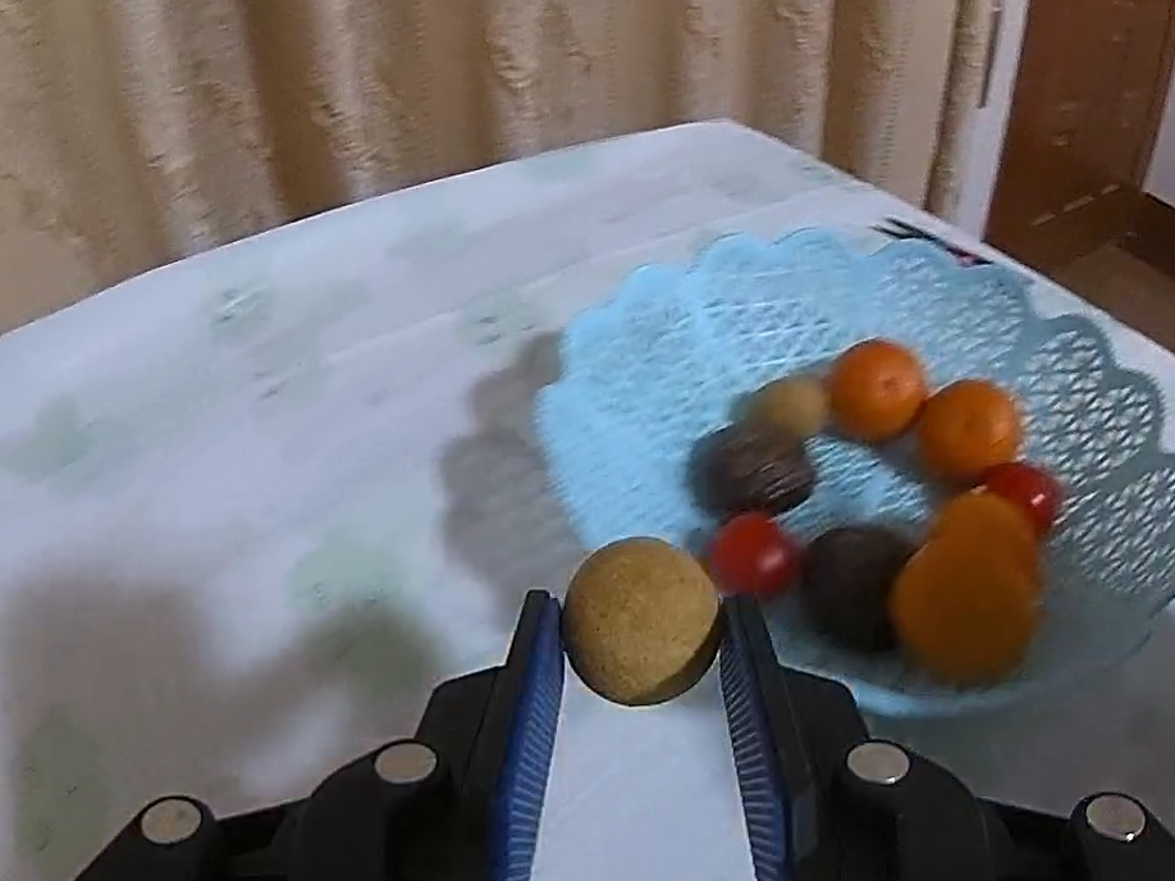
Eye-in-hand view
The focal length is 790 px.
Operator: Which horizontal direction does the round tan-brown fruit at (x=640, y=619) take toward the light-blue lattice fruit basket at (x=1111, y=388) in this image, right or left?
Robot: right
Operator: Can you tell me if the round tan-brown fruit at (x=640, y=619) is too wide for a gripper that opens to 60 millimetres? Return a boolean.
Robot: false
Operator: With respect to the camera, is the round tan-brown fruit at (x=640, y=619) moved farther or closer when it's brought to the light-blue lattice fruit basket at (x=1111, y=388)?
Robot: farther
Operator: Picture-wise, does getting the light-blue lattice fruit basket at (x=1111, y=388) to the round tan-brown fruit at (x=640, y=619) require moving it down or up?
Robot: down
